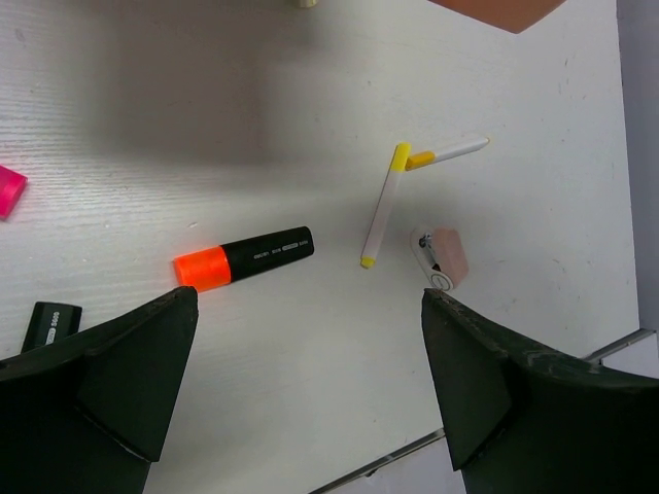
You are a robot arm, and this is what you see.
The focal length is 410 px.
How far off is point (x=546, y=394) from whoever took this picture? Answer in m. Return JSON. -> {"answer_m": 0.066}
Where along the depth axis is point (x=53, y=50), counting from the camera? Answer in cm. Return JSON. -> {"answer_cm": 24.0}
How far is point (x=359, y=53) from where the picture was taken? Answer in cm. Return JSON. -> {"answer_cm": 36.0}
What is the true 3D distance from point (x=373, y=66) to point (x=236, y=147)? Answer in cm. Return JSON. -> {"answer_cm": 15.9}
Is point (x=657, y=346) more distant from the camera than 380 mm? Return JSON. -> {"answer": true}
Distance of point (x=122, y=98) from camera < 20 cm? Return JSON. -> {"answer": false}
